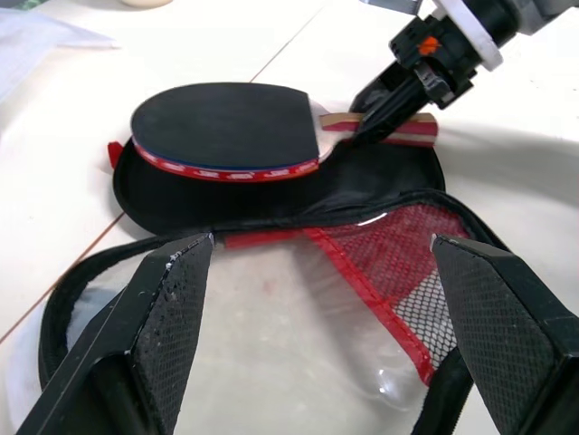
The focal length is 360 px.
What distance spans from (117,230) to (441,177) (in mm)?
251

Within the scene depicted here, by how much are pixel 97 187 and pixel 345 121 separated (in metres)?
0.21

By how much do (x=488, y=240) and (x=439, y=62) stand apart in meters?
0.12

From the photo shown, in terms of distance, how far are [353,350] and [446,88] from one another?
0.586 ft

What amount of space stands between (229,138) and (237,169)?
0.04 metres

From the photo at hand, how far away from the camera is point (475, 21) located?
215mm

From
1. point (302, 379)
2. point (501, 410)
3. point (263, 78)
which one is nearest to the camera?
point (501, 410)

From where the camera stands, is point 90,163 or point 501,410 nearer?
point 501,410

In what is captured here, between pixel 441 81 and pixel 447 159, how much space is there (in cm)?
9.4

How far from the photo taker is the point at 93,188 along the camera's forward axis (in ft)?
0.94

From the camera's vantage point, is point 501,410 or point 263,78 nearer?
point 501,410

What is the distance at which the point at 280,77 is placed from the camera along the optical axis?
391mm

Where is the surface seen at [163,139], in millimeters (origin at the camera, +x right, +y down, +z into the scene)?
(-90, -58, 257)

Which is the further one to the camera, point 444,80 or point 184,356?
point 444,80

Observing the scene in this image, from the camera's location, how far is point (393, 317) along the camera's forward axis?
0.19 meters

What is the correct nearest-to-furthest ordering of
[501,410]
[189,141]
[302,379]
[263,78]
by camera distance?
[501,410], [302,379], [189,141], [263,78]

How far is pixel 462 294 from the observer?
0.280 ft

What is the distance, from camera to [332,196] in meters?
0.27

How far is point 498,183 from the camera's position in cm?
29.2

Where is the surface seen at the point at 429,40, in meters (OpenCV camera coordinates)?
(0.093, -0.118, 0.232)

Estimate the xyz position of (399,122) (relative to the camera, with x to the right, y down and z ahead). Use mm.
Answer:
(84, -73, 270)

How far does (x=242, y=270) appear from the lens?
0.24 m

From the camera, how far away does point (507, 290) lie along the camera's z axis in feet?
0.22
